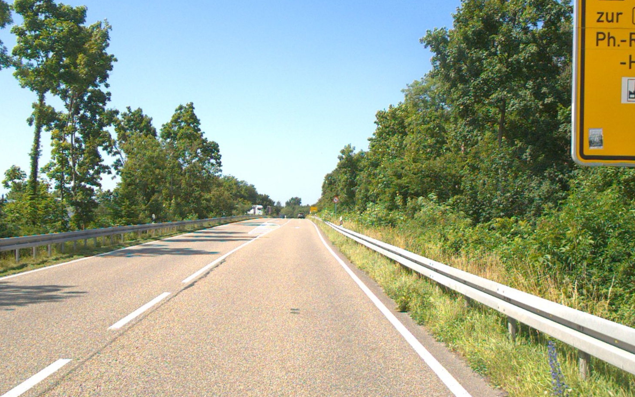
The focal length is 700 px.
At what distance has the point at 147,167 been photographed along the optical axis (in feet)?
189

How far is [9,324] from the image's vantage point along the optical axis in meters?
9.37

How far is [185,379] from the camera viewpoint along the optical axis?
641 centimetres

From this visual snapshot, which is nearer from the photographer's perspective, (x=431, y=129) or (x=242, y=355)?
(x=242, y=355)

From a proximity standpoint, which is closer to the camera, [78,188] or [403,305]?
[403,305]

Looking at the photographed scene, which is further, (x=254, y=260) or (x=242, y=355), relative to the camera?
(x=254, y=260)

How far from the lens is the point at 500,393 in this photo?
6.12m

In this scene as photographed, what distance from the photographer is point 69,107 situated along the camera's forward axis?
48791 millimetres

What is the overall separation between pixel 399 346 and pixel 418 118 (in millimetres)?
45744

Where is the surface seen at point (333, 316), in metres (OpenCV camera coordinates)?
(0.25, 1.69, 10.44)

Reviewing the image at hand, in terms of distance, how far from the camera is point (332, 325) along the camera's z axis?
31.4ft

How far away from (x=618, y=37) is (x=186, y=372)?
17.9 ft

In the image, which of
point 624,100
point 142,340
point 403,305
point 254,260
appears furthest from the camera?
point 254,260

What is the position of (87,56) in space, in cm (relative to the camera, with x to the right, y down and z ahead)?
(-1192, -702, 3632)

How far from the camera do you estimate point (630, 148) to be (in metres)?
7.28

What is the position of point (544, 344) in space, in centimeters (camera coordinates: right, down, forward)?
(232, 142, 712)

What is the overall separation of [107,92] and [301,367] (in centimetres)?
4600

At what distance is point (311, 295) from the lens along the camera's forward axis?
13.1 metres

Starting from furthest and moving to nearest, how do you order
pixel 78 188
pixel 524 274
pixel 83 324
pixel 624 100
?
pixel 78 188 > pixel 524 274 > pixel 83 324 > pixel 624 100

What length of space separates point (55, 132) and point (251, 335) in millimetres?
34698

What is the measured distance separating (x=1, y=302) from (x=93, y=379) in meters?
6.29

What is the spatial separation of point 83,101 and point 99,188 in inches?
466

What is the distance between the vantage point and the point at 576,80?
287 inches
